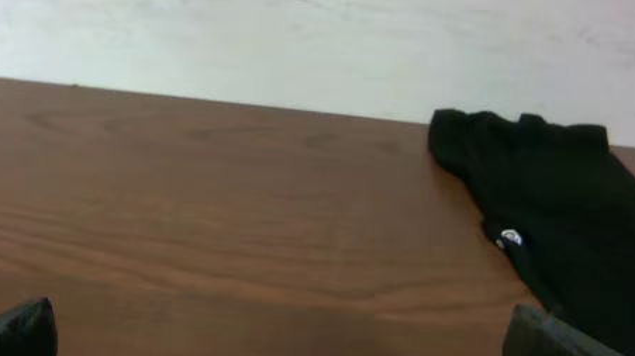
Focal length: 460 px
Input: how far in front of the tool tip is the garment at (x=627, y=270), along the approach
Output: 23.0 cm ahead.
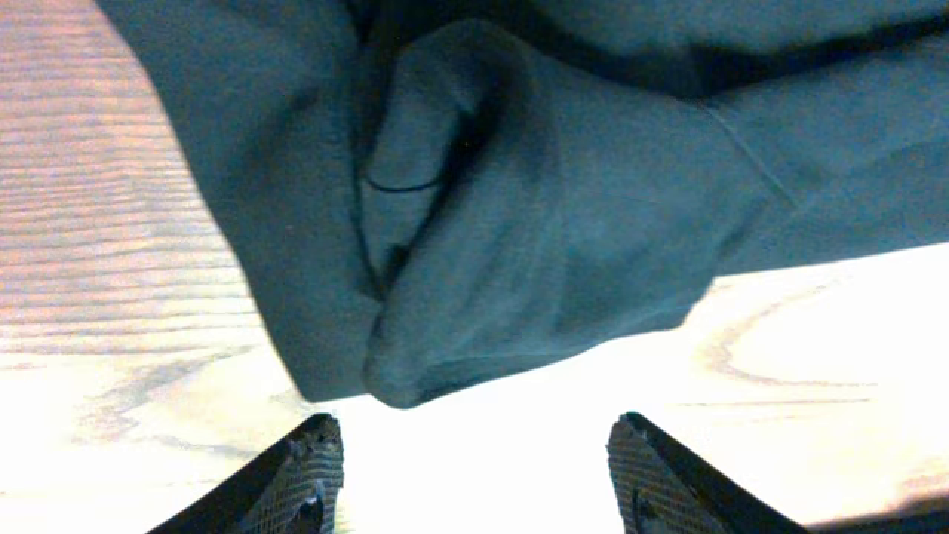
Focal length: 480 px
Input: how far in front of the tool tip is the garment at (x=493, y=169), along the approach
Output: 7.9 cm ahead.
